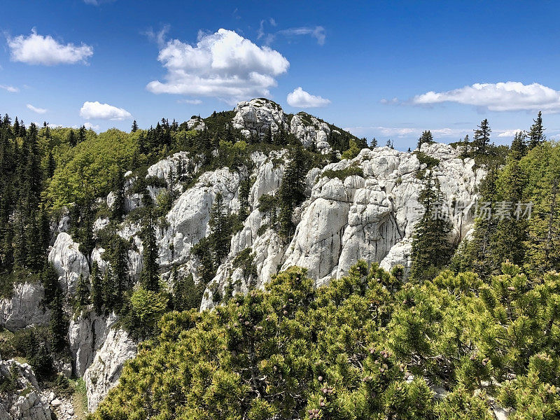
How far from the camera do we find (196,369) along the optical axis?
8.64m

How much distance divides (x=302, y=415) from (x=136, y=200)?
209 ft

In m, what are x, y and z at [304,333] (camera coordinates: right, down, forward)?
(0.82, 4.19, 9.98)

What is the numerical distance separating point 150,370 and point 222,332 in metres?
3.80

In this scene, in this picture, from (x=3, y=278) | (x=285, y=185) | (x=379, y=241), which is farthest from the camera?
(x=3, y=278)

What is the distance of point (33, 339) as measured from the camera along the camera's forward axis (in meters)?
50.1

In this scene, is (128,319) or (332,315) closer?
(332,315)

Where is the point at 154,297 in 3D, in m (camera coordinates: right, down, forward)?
(-18.10, 12.65, 42.41)

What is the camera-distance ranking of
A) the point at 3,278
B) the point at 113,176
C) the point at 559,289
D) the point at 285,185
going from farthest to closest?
the point at 113,176
the point at 3,278
the point at 285,185
the point at 559,289

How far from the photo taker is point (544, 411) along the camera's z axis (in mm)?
5102

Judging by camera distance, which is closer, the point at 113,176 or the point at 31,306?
the point at 31,306

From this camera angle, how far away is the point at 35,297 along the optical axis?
5441cm

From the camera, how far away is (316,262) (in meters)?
40.2

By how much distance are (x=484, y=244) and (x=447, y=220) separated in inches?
243

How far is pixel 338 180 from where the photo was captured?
41531mm

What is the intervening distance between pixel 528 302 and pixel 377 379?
15.5ft

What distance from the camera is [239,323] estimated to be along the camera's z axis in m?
8.84

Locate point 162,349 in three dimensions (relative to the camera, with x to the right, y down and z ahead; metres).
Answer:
(-4.71, 5.61, 11.84)

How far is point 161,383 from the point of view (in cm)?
1031

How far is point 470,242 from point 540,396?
34.4m

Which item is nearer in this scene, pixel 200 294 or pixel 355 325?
pixel 355 325

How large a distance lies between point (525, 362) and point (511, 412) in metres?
1.67

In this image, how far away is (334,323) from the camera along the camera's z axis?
10.2 metres
